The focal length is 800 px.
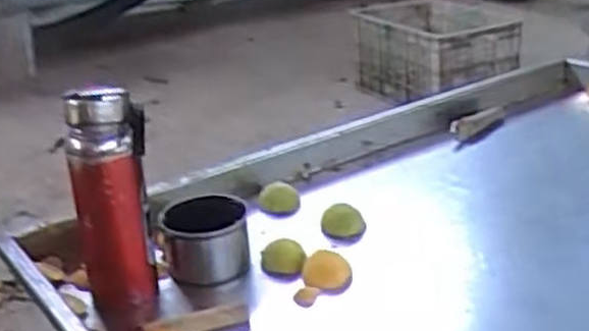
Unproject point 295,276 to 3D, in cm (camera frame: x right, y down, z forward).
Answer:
(0.1, 13.1, 94.3)

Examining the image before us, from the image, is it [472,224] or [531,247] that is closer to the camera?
[531,247]

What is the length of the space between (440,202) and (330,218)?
17.5 centimetres

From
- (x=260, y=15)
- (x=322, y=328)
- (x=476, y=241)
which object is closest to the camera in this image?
(x=322, y=328)

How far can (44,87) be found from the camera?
2494 millimetres

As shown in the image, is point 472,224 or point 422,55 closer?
point 472,224

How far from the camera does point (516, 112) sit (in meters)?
1.430

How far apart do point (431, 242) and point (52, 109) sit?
5.550ft

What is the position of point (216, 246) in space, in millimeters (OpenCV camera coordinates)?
(-92, 96, 941)

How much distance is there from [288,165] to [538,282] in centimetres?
43.5

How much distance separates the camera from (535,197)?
1122mm

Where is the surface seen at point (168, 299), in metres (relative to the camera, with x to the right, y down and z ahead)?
(-0.146, 0.156, 0.932)

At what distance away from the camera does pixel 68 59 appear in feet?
8.442

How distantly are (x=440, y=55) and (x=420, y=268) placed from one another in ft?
5.126

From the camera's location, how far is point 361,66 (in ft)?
8.638

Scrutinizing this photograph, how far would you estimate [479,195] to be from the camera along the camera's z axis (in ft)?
3.827

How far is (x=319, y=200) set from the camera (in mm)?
1146

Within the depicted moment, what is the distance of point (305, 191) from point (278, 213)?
9.0 cm

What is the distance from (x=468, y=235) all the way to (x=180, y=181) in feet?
1.271

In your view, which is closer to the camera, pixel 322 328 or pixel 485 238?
pixel 322 328

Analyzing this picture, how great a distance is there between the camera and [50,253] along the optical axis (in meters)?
0.973

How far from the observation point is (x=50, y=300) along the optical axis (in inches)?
32.70

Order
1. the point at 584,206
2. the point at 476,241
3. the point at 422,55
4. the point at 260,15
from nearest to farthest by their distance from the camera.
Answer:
the point at 476,241 < the point at 584,206 < the point at 422,55 < the point at 260,15
